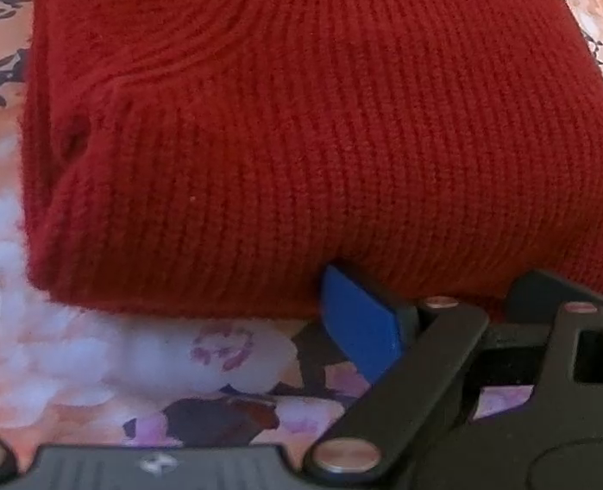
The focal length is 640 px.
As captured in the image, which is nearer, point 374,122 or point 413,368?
point 413,368

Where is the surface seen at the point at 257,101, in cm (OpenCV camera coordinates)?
(-1.0, -3.3, 14.4)

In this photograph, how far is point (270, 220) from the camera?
5.33 inches

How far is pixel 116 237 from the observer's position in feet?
0.412

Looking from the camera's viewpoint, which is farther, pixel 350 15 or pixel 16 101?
pixel 16 101

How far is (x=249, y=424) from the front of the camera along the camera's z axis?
18.4 cm

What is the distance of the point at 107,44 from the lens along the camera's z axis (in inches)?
5.59

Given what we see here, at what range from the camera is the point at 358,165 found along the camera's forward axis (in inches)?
5.64

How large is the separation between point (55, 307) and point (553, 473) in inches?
6.39

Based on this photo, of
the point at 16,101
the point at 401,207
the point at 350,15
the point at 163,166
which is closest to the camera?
the point at 163,166

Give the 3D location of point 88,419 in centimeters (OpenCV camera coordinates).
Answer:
(-5.9, 5.3, 17.5)

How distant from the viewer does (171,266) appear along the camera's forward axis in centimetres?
13.4

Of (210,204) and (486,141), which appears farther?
(486,141)

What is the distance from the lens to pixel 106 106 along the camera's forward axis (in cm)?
12.6

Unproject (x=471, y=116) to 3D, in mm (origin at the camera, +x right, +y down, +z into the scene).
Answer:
(44, -31, 157)

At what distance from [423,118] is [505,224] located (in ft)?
0.111

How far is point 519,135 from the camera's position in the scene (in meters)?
0.157

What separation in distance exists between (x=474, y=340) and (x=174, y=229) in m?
0.067

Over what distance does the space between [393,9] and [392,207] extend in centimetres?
6.6

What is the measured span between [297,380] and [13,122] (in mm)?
148

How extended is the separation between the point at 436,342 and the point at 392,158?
0.216 feet

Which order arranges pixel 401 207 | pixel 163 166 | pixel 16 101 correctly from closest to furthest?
pixel 163 166, pixel 401 207, pixel 16 101

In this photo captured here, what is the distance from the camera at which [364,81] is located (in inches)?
6.13
